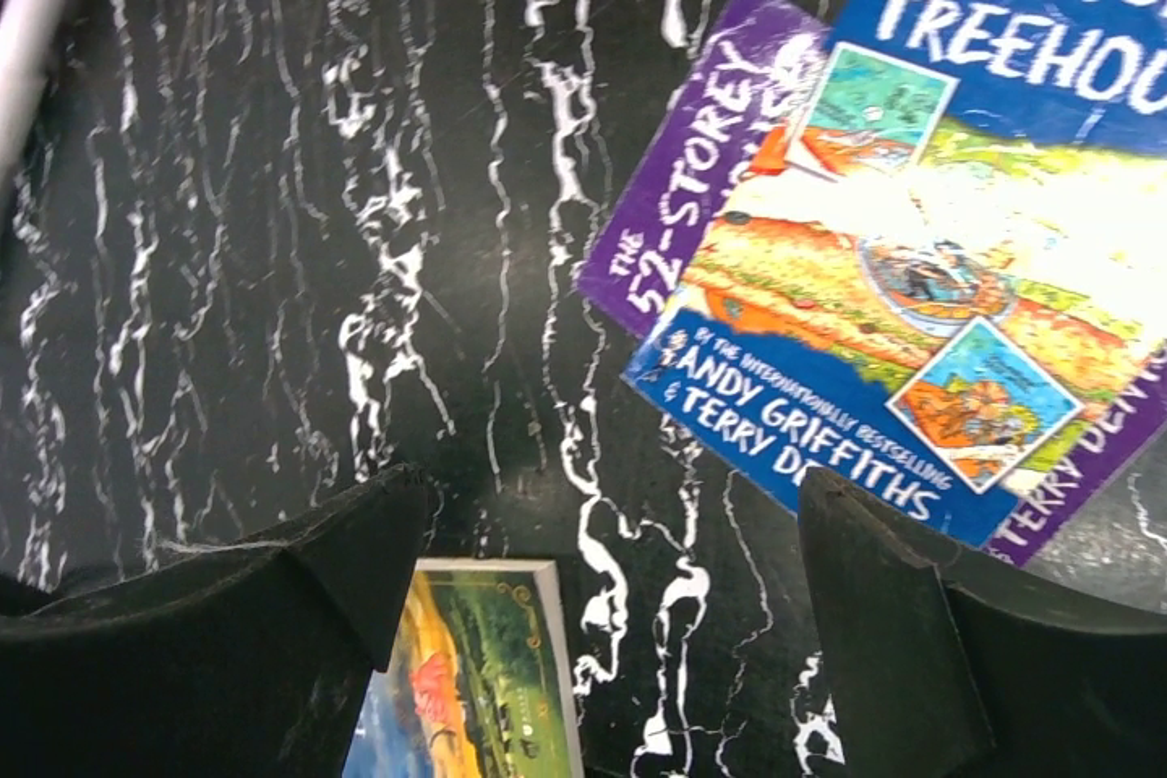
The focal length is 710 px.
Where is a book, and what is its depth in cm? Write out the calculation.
Pixel: (901, 339)
Edge pixels: (809, 99), (1147, 365)
Size in the image = sqrt((1147 - 809)^2 + (365 - 99)^2) = 430 px
Actual size ≈ 12.4 cm
Depth = focal length * actual size / size in the image = 710 * 12.4 / 430 = 20.5 cm
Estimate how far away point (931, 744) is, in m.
0.081
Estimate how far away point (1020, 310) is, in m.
0.199
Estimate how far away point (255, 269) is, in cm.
40.4
